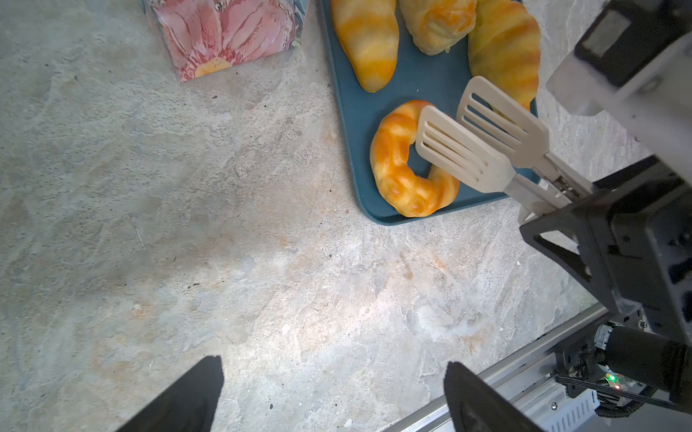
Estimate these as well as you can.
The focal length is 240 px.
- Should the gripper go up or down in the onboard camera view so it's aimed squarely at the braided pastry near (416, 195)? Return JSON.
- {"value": "up"}
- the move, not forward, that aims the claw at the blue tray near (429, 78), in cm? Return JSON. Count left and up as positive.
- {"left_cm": -10.8, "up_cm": 10.7}
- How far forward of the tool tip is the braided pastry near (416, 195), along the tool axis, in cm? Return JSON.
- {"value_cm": 15.8}
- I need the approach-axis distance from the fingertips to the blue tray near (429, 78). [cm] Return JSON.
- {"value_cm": 24.4}
